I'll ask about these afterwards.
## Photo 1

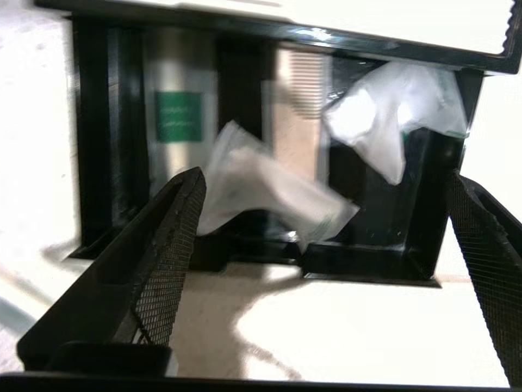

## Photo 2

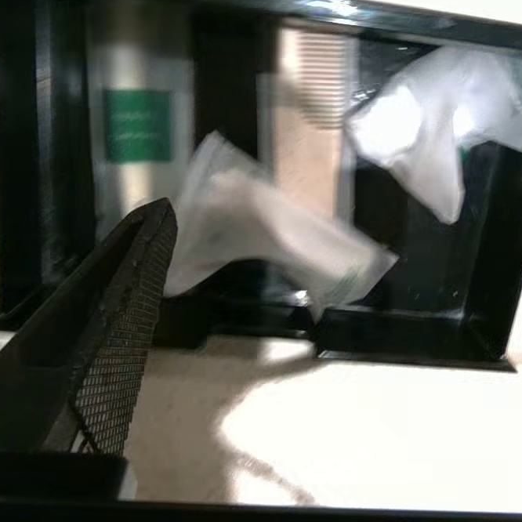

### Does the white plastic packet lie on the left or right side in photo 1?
Right

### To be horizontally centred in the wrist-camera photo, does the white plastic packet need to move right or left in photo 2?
Left

